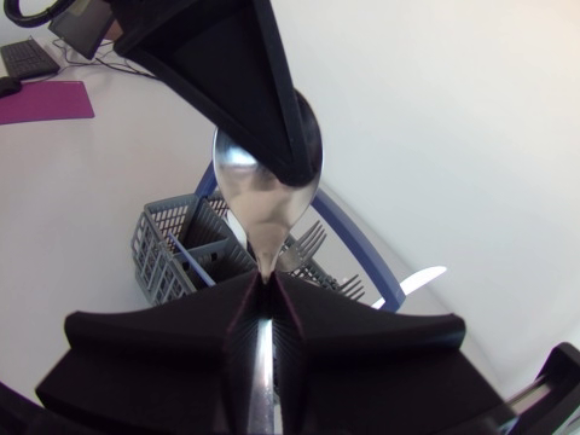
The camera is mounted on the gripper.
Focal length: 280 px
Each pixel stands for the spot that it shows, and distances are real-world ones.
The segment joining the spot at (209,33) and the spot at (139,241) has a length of 23.8 cm.
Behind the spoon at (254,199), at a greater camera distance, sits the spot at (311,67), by 67.3 cm.
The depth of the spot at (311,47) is 75.0 cm.
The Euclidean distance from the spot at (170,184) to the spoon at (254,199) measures 42.6 cm.
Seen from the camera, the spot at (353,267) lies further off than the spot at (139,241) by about 31.1 cm.
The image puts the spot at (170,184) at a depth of 46.4 cm.
